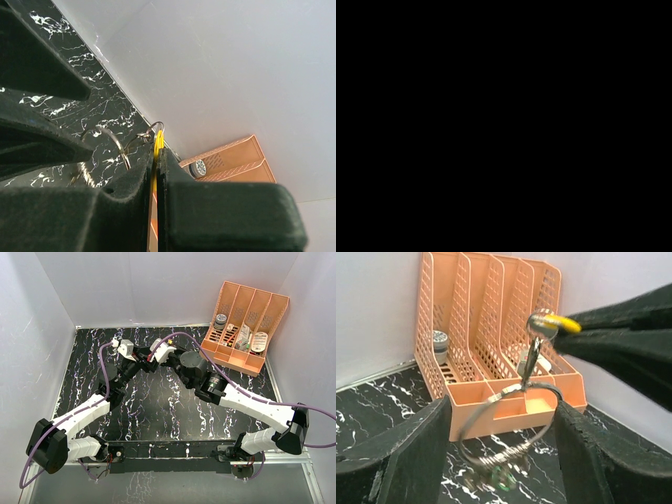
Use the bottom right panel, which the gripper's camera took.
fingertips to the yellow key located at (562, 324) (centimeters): 5.3
